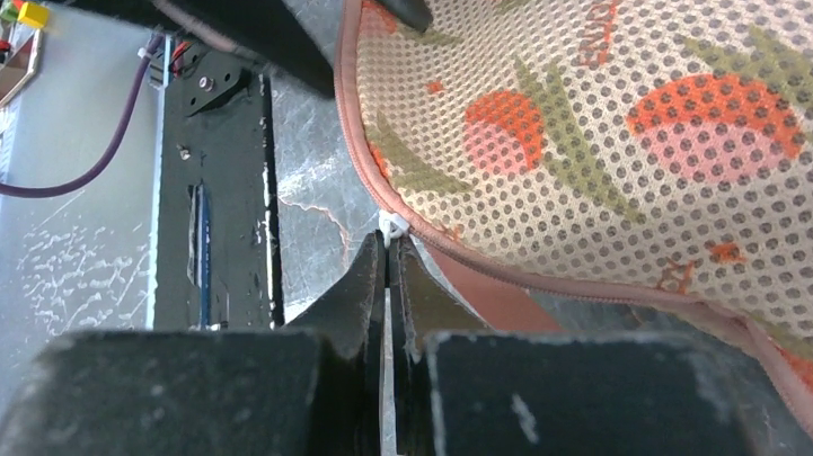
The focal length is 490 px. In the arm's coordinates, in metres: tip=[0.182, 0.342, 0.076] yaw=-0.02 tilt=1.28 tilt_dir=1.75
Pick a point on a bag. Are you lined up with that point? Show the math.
Bag: at (610, 137)
Where the gripper would land if it went straight down: (483, 272)
Gap right in the picture: about 0.068 m
Gap up in the picture: about 0.012 m
Picture right, in the arm's axes = (cos(yaw), sin(yaw)) = (cos(-0.02), sin(-0.02)) = (1.000, -0.020)
Picture up, in the arm's axes = (-sin(yaw), cos(yaw)) = (0.020, 1.000)
Move = gap right * picture right + gap up * picture up = 0.068 * (1.000, -0.020) + 0.012 * (0.020, 1.000) = (0.068, 0.011) m
Goal = tip + move = (0.182, 0.342) + (0.068, 0.011) = (0.250, 0.353) m
Distance to move = sqrt(0.068^2 + 0.011^2) = 0.069 m
Lined up (within 0.02 m)? 0.069 >= 0.02, so no
